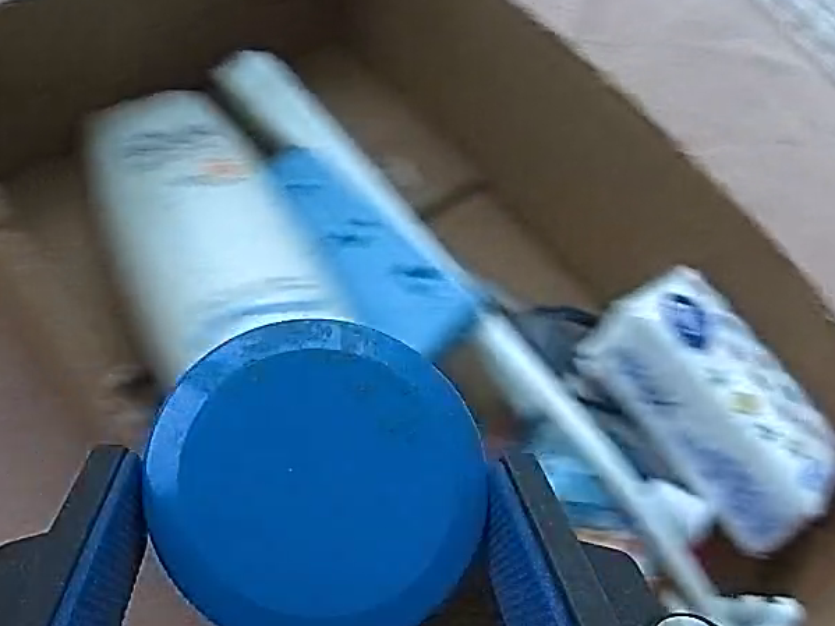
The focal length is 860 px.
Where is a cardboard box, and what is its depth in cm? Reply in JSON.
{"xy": [545, 180], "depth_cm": 27.7}
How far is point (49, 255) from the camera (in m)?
0.239
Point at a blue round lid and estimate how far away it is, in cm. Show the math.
Location: (312, 457)
Opposite edges: (144, 481), (485, 495)
Size in the image = √((485 − 144)² + (495 − 481)²) = 341 px
Actual size ≈ 4.7 cm
Depth = focal length × actual size / size in the image = 860 × 4.7 / 341 = 11.9 cm
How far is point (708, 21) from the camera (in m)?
0.403
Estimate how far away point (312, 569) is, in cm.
10.9
